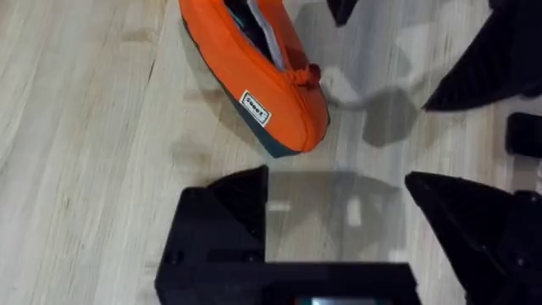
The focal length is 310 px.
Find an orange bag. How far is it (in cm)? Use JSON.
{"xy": [241, 32], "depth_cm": 27.0}
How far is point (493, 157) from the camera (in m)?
0.336
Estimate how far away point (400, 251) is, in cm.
32.2
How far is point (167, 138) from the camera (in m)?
0.349
